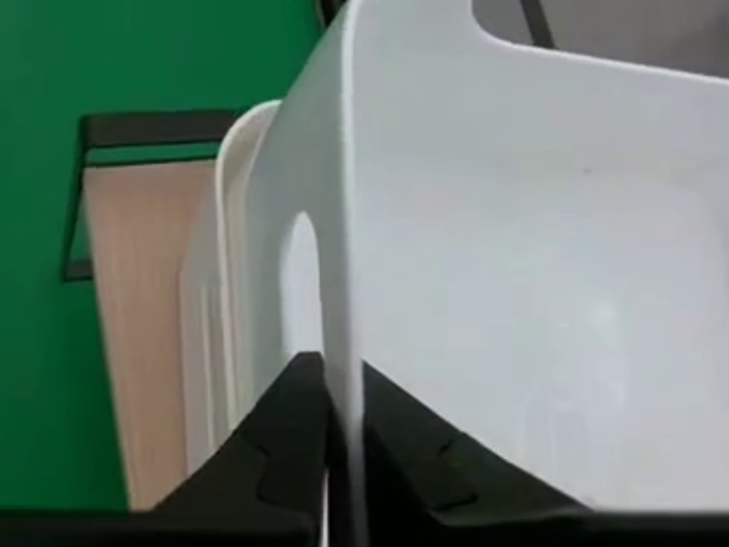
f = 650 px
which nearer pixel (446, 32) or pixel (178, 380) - Pixel (446, 32)
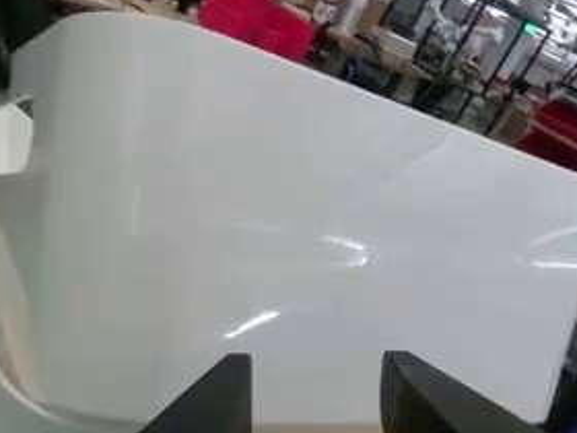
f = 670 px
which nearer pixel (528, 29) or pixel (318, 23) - Pixel (318, 23)
